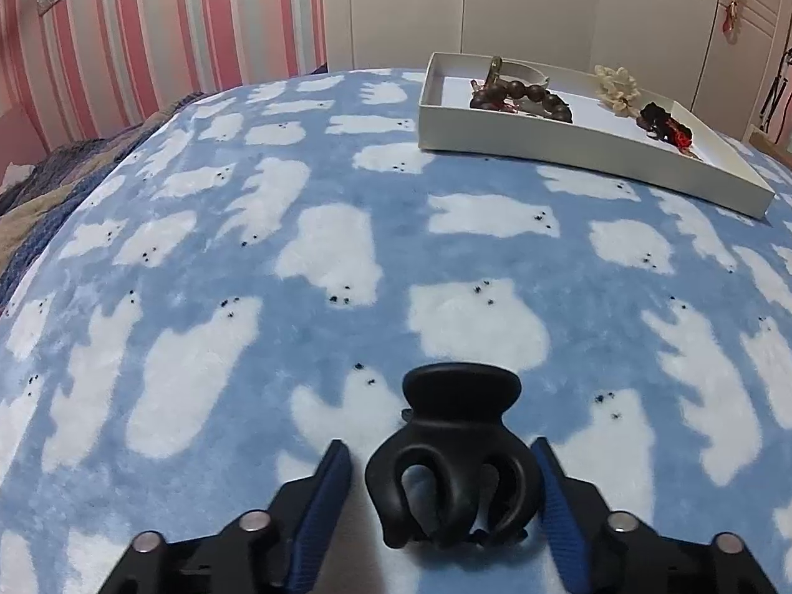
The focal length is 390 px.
Distance from camera: which is greater, the white tray at (594, 142) or the black hair clip at (453, 463)? -> The white tray.
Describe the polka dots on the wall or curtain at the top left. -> It has stripes, not polka dots.
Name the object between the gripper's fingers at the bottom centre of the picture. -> It is a claw-style hair clip.
the black hair clip at (453, 463), width
(in cm) -> ~4.4 cm.
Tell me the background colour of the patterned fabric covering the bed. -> The fabric's background is light blue.
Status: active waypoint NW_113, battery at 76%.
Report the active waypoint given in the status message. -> The active waypoint is NW_113.
